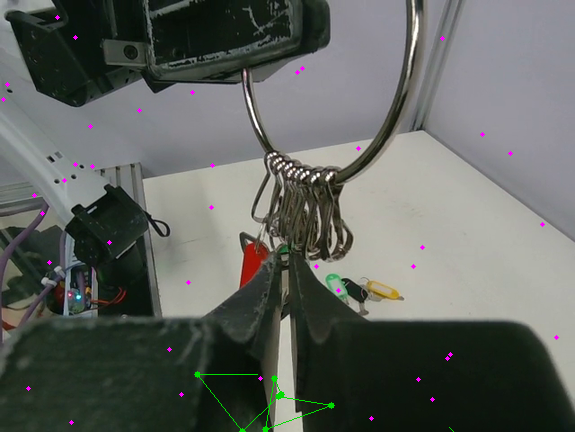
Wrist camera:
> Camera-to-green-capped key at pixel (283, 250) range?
5.9 inches
